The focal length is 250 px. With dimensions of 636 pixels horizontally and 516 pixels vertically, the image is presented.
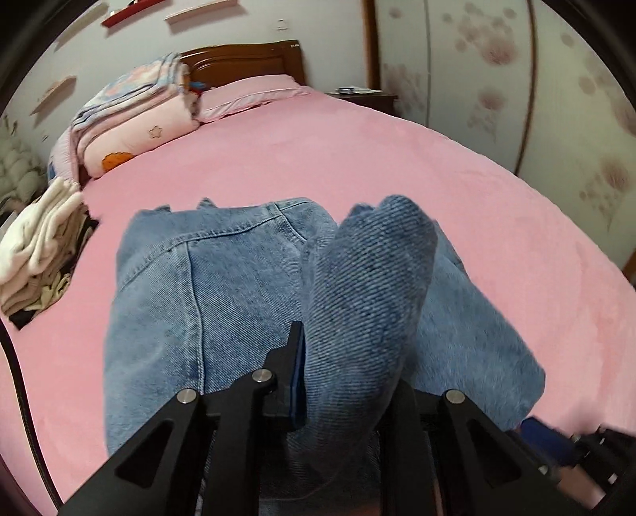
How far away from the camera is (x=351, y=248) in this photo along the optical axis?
65 millimetres

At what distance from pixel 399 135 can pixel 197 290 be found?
22.33 inches

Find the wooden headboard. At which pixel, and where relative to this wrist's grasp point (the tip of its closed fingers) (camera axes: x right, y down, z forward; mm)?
(247,64), offset (-431, -1305, 939)

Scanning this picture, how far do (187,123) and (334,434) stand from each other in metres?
1.18

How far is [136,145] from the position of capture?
0.76 metres

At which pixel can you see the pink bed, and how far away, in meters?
[358, 159], 0.411 meters

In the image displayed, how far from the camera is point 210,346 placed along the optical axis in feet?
0.36

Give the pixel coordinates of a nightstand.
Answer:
(362, 99)

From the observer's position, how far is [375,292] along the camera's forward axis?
0.06m

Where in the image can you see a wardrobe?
(517, 79)

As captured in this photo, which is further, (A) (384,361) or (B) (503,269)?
(B) (503,269)

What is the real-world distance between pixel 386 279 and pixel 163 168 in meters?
0.75

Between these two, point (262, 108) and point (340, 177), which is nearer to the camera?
point (340, 177)

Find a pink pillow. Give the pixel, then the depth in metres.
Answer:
[247, 95], 1.004 metres

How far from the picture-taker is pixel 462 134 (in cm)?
100.0

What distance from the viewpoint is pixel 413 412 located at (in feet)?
0.19

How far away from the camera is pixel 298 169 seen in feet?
1.32

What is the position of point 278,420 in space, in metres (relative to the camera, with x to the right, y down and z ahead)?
(-0.011, 0.043, 0.060)

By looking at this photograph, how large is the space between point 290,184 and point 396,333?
0.34 metres

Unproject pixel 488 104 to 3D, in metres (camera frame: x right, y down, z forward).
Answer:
(0.808, -0.775, 0.734)

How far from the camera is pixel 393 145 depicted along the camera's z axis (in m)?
0.46

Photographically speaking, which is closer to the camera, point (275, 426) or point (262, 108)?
point (275, 426)
